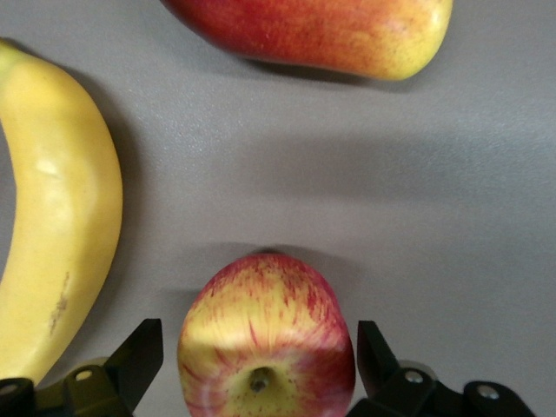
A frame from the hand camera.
In the picture, is the banana further left or further right than the apple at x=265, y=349?
a. right b. left
Answer:
b. left
up or down in the image to move the gripper away from the banana?
a. up b. down
Answer:
b. down
In the image, is the apple up or down from the banana?
a. down b. up
Answer:
a. down
